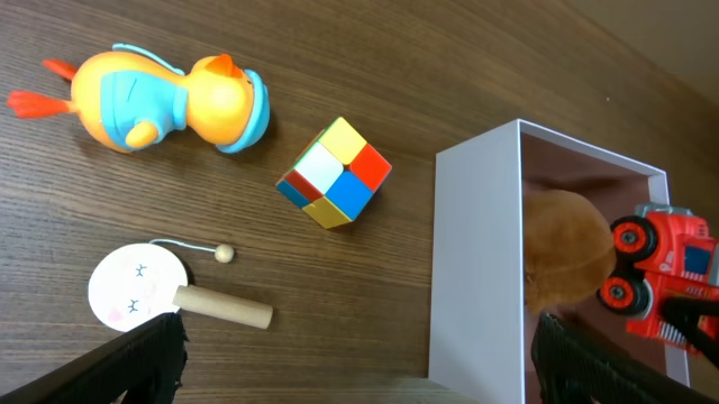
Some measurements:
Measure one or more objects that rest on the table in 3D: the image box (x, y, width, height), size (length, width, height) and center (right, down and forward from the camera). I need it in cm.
1. yellow blue toy duck: [8, 44, 262, 109], [12.0, 7.5, 5.3], [-11.9, -5.7, 21.4] cm
2. colorful puzzle cube: [276, 117, 115, 112], [5.3, 5.0, 5.2], [-2.2, -1.6, 25.4] cm

